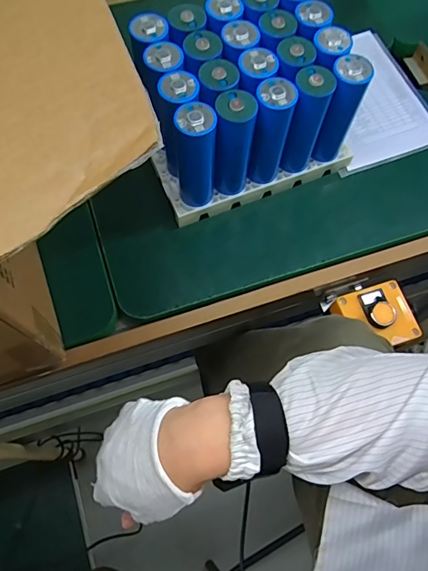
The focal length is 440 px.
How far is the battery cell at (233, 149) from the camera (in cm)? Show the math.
Edge pixels: (236, 89), (234, 195)
Actual size: about 11.5 cm
Size in pixels = sqrt((236 - 234)^2 + (195 - 89)^2) = 106 px
Depth = focal length * actual size / size in pixels = 440 * 11.5 / 106 = 47.7 cm
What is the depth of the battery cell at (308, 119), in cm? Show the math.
Edge pixels: (320, 66), (292, 173)
Actual size: about 12.2 cm
Size in pixels = sqrt((320 - 292)^2 + (173 - 66)^2) = 111 px
Depth = focal length * actual size / size in pixels = 440 * 12.2 / 111 = 48.4 cm
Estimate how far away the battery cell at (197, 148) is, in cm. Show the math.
Edge pixels: (194, 101), (202, 206)
Actual size: about 11.3 cm
Size in pixels = sqrt((202 - 194)^2 + (206 - 101)^2) = 105 px
Depth = focal length * actual size / size in pixels = 440 * 11.3 / 105 = 47.4 cm
